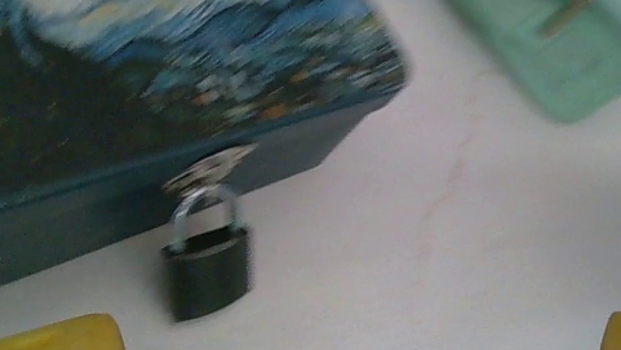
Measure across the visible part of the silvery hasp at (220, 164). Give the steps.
Real span ≈ 3.1 cm
Edges: (168, 191), (253, 149)
Apparent span = sqrt((253 - 168)^2 + (191 - 149)^2) = 95 px
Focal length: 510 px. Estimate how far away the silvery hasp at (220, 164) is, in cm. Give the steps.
Depth = focal length * real span / apparent span = 510 * 3.1 / 95 = 16.6 cm
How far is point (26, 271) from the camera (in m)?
0.167
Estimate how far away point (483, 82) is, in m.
0.352
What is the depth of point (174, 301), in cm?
17.9
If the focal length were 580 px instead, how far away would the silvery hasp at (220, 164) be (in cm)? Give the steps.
Depth = focal length * real span / apparent span = 580 * 3.1 / 95 = 18.9 cm
